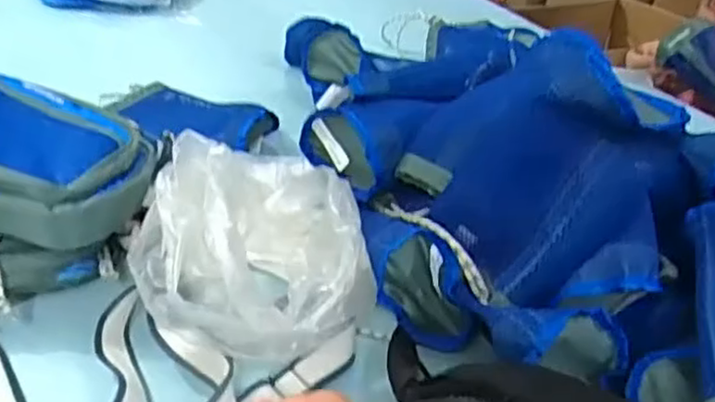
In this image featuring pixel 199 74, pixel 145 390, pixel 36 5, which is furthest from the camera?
pixel 36 5

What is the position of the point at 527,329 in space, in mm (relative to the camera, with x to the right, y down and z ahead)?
(118, 89, 490)

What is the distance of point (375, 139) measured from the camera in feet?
1.97

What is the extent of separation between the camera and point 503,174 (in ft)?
1.85

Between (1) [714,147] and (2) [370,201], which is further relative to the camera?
(2) [370,201]

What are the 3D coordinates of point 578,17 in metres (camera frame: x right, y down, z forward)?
(0.582, -0.484, 1.854)

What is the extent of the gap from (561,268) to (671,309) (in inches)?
3.69

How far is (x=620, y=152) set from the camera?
518mm

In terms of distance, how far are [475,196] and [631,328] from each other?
160 millimetres

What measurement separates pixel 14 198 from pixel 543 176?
39.5cm

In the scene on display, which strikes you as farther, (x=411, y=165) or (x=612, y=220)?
(x=411, y=165)

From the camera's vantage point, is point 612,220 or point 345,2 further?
point 345,2

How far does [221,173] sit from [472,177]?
20.4 cm

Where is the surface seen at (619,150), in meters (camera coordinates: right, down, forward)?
(0.192, -0.037, 0.518)

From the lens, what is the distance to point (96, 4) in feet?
3.73

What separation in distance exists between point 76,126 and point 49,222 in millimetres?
107

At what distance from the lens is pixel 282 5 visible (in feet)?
4.28

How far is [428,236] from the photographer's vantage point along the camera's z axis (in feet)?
1.77

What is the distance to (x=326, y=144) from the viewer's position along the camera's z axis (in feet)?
2.07

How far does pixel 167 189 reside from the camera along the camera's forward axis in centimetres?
51.7

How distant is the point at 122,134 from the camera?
0.61m

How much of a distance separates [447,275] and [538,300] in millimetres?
70

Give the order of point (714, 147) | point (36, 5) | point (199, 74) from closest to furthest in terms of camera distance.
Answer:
point (714, 147), point (199, 74), point (36, 5)
